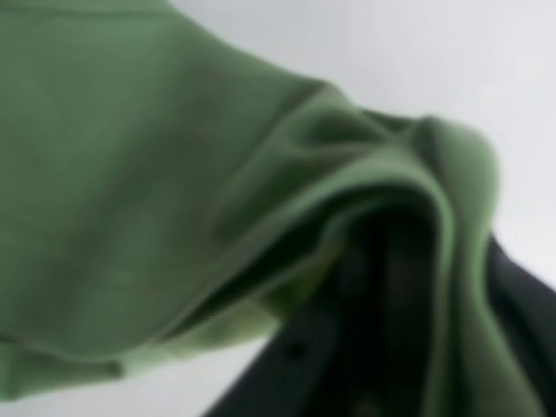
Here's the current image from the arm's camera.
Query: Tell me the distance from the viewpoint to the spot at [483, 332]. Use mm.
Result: 86 mm
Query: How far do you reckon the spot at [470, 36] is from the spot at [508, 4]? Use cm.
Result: 2.7 cm
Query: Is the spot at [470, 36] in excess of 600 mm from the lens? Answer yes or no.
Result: No
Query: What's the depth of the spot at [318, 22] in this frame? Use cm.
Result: 26.5 cm
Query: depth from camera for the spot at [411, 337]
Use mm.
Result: 94 mm
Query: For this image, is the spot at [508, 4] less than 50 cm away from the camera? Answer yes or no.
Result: Yes
